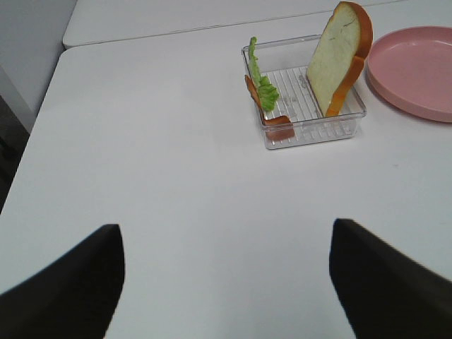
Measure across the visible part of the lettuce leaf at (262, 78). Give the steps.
Physical size ≈ 10.0 cm
Opposite edges: (250, 45), (273, 109)
Size in the image = √((273 - 250)² + (109 - 45)²) = 68 px
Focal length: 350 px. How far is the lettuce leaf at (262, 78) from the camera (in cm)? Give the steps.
Depth = focal length × physical size / size in the image = 350 × 10.0 / 68 = 51.5 cm
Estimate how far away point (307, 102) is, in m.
0.531
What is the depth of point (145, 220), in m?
0.420
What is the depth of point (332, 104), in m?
0.480
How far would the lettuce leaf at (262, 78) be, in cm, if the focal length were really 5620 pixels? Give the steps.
Depth = focal length × physical size / size in the image = 5620 × 10.0 / 68 = 826.5 cm
